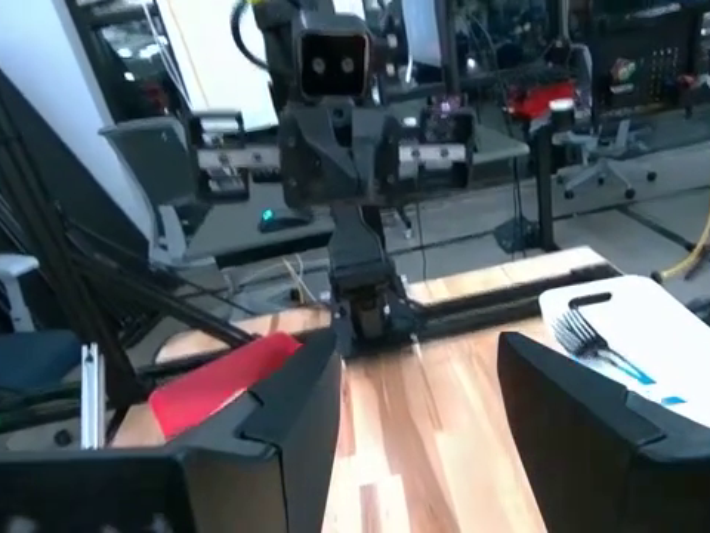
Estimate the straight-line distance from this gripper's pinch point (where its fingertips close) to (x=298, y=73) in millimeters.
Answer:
251

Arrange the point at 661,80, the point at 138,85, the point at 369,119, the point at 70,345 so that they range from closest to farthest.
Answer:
the point at 369,119 < the point at 70,345 < the point at 661,80 < the point at 138,85

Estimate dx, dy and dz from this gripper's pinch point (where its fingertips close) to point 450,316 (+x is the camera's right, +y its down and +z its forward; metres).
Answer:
(0.128, 0.057, 0.610)

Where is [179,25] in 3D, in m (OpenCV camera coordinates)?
(-0.931, -1.283, 2.596)

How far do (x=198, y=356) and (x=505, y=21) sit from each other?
3.33 m

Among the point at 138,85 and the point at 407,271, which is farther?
the point at 138,85

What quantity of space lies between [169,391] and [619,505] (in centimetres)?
60.7

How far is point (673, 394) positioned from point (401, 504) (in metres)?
0.27

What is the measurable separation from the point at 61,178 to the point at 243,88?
3.723 feet

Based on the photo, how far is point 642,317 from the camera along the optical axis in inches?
21.21

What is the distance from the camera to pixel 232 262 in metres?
1.08

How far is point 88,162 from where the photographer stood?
302.5cm

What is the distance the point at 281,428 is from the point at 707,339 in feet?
1.73

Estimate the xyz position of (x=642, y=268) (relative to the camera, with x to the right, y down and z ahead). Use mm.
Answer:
(1492, 11, 2374)

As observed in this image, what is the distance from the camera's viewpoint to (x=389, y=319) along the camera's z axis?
70.2 centimetres

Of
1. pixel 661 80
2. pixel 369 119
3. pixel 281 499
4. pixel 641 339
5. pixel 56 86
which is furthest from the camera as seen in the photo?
pixel 56 86

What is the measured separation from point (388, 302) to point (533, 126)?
2026mm

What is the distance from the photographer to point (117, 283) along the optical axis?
61.8 cm

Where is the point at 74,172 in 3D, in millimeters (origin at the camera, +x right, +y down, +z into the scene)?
(-1645, -553, 2906)

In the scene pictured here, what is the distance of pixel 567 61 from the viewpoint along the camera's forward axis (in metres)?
2.65

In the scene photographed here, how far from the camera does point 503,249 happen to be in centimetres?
287.3

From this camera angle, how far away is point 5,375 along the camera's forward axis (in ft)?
5.02

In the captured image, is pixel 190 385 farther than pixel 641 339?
Yes

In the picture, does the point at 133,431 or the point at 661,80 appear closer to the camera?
the point at 133,431

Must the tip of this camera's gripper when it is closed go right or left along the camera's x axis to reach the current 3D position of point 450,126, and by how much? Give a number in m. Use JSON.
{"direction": "right", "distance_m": 0.048}

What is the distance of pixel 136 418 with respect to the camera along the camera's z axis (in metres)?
0.67

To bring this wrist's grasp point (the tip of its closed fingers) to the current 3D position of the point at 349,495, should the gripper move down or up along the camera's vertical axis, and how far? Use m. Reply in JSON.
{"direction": "down", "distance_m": 0.211}
